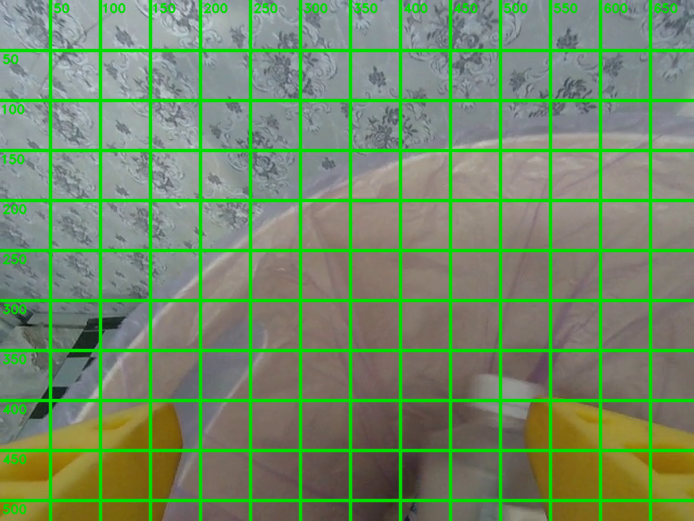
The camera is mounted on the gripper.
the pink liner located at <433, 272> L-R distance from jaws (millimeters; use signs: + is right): 42
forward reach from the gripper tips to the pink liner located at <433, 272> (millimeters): 118
